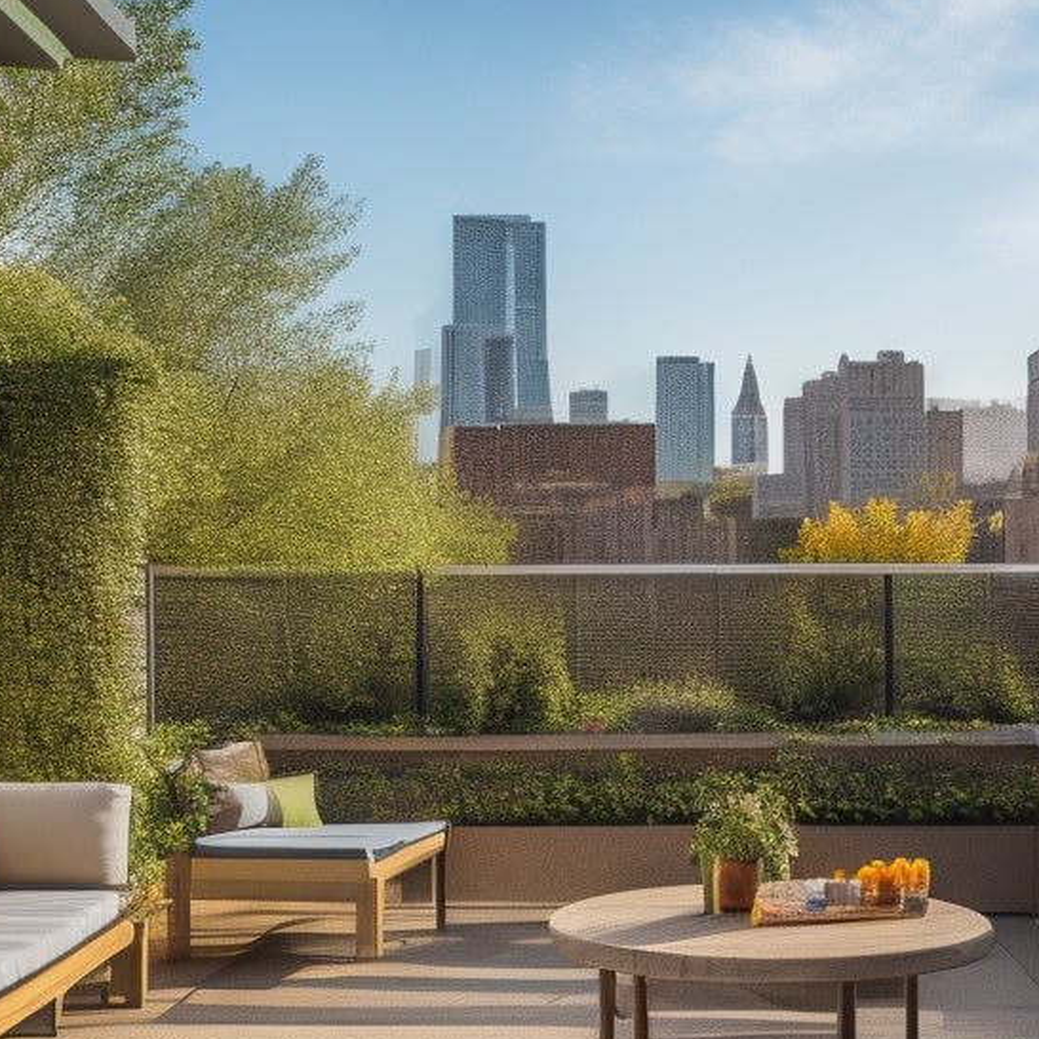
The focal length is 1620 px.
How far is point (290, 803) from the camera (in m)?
7.020
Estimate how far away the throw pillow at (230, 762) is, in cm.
719.7
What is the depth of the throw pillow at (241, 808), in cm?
670.3
